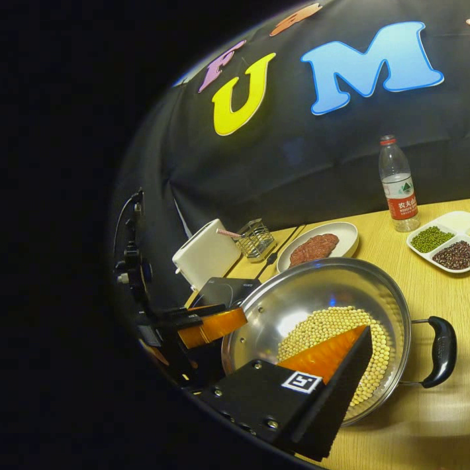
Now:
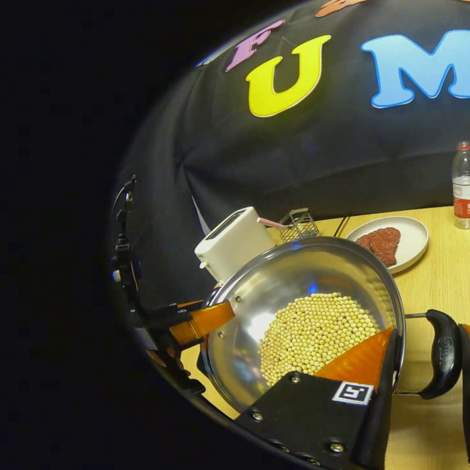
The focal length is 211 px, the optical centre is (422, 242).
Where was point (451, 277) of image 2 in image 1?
hidden
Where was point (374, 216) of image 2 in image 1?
[323, 223]
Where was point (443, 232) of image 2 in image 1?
[380, 236]
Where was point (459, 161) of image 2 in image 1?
[385, 157]
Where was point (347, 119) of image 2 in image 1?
[292, 129]
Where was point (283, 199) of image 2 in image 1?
[250, 210]
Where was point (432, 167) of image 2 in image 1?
[374, 168]
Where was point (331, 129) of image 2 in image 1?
[280, 140]
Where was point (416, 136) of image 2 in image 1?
[355, 137]
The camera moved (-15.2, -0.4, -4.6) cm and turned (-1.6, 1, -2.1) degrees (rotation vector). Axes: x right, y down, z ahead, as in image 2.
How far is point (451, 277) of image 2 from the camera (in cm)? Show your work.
Match in image 1: hidden, so can't triangulate
Depth ≈ 38.5 cm
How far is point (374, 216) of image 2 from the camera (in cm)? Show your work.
Match in image 1: (323, 223)
Lens distortion: too large to triangulate
Depth ≈ 63.0 cm
